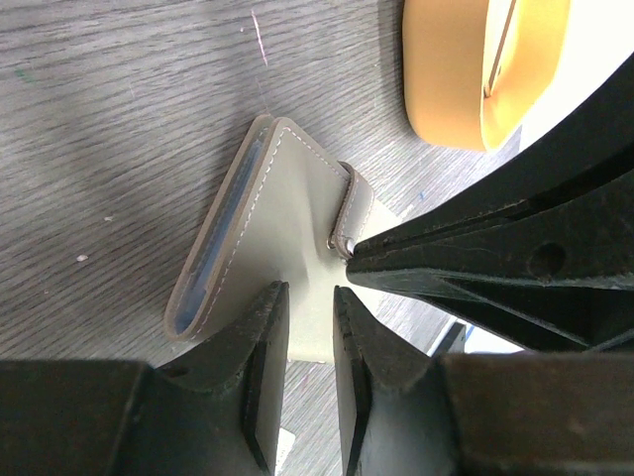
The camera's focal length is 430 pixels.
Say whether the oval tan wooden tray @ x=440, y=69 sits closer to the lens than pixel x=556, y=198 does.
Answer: no
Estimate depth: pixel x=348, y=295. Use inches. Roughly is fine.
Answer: around 5 inches
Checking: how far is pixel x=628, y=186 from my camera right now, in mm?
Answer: around 78 millimetres
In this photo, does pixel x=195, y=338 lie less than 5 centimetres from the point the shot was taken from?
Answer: no
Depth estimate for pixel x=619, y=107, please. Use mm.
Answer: around 85 millimetres
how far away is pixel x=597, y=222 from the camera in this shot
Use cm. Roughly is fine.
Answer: around 8 centimetres
